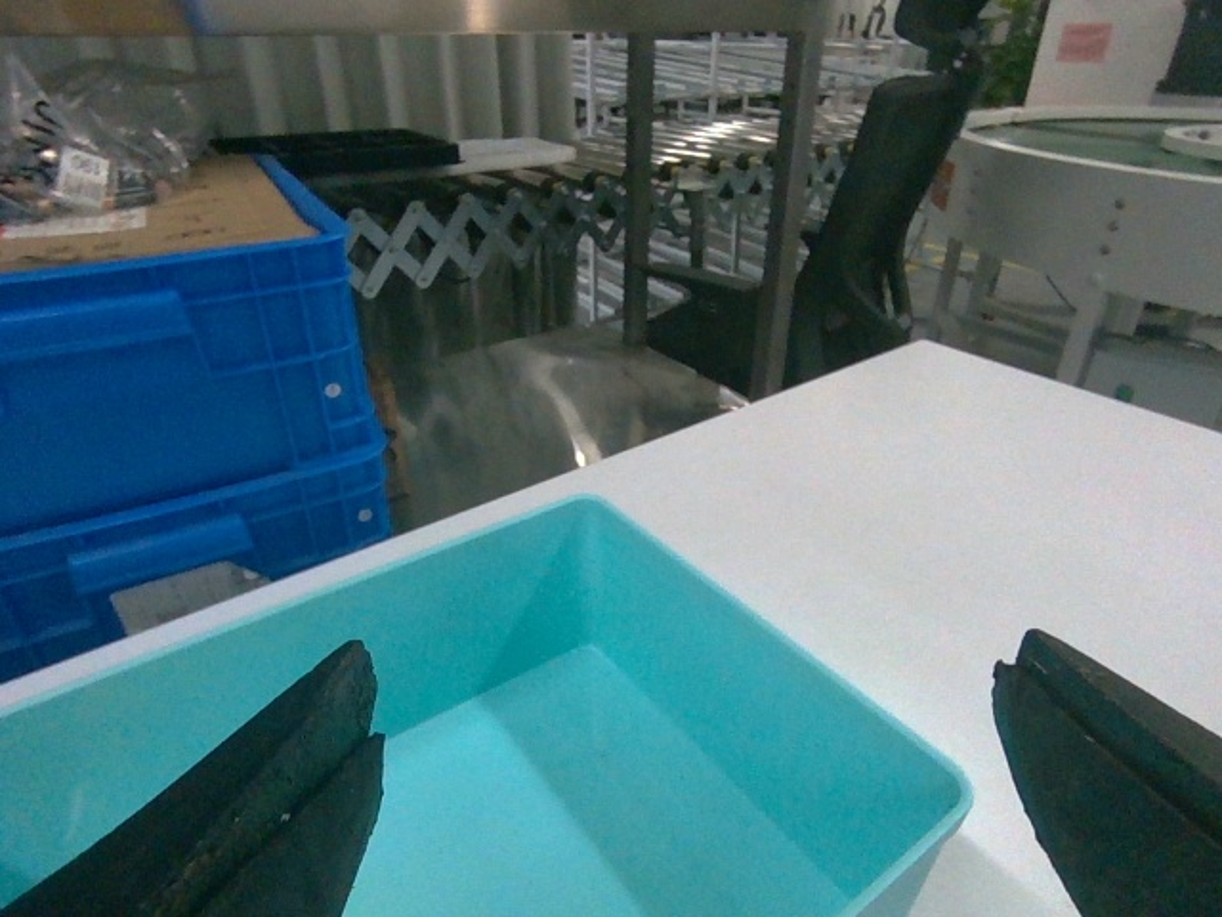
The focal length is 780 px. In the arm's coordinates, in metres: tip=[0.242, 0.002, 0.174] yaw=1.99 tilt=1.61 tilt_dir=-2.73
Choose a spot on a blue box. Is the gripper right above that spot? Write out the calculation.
Blue box: at (631, 767)
Going straight down, the gripper lands: below the image
Offset right in the image ≈ -0.007 m
Offset up in the image ≈ 0.191 m
Image right, in the arm's axes = (cos(yaw), sin(yaw)) = (cos(1.99), sin(1.99)) = (-0.407, 0.913)
Image up, in the arm's axes = (-sin(yaw), cos(yaw)) = (-0.913, -0.407)
Move = offset right * image right + offset up * image up = -0.007 * (-0.407, 0.913) + 0.191 * (-0.913, -0.407) = (-0.172, -0.084) m
Target = tip + move = (0.242, 0.002) + (-0.172, -0.084) = (0.070, -0.082) m
Length of the move = sqrt((-0.172)^2 + (-0.084)^2) = 0.191 m
Lined up (within 0.02 m)? 0.191 >= 0.02, so no
